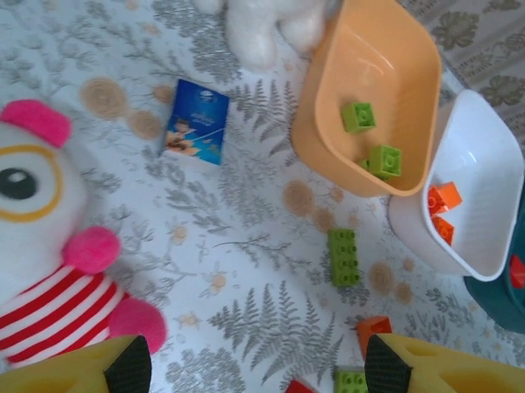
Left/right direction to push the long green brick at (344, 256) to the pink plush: left.
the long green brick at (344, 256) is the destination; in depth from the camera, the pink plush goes farther
